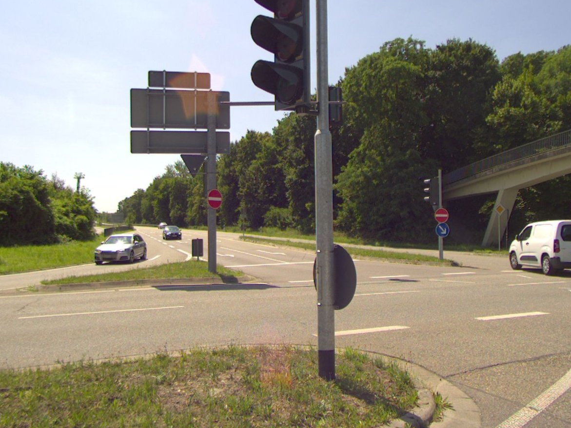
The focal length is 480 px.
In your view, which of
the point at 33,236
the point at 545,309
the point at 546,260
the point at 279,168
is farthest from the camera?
the point at 279,168

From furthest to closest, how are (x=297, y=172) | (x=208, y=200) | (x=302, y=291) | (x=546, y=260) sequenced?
(x=297, y=172) → (x=546, y=260) → (x=208, y=200) → (x=302, y=291)

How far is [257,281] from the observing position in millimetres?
13605

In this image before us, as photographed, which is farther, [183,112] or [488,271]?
[488,271]

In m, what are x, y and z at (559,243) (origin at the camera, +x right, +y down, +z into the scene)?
(8.60, 0.87, 15.80)

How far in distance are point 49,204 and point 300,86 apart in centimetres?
3345

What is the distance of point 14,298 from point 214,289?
14.7 feet

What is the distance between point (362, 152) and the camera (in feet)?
155

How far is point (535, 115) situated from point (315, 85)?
43.5m

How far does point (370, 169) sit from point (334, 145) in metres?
15.1

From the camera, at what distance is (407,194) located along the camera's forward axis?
43.2 metres

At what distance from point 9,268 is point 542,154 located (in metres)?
31.1

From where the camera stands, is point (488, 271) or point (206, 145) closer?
point (206, 145)

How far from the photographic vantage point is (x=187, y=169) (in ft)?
50.0

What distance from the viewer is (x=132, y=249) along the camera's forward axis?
24.3m

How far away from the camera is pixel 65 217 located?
34.9m

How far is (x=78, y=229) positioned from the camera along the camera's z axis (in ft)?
117

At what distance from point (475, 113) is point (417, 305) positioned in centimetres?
4222

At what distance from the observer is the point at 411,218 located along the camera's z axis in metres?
43.0

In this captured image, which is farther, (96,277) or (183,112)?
(183,112)

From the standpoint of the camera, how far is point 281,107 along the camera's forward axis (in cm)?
441

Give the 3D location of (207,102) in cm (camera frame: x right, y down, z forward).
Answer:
(-250, -342, 1519)

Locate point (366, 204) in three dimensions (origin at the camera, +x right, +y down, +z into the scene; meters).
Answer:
(7.55, -0.87, 45.58)
